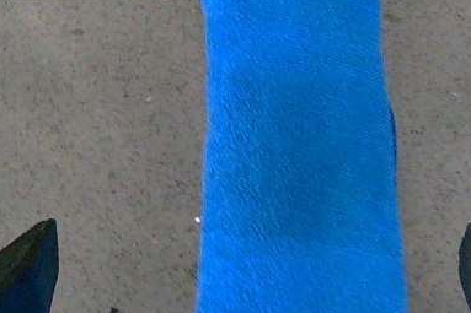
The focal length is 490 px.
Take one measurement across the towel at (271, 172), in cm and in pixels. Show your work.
Real size ≈ 9.7 cm
Edge pixels: (204, 172), (395, 172)
Size in the image = 395 − 204 = 191 px
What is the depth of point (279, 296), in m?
0.214
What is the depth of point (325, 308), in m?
0.214
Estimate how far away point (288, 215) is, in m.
0.226
